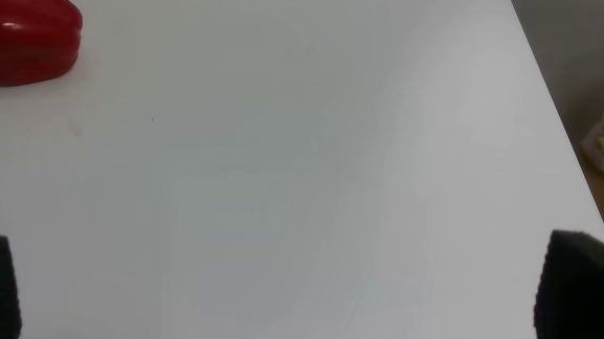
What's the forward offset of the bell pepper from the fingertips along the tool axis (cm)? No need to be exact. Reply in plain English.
In the gripper's forward direction, the gap from the tips to the bell pepper measures 35 centimeters.
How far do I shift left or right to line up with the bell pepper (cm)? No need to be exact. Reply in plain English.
In the left-right direction, the bell pepper is displaced from the claw by 18 centimeters to the left.
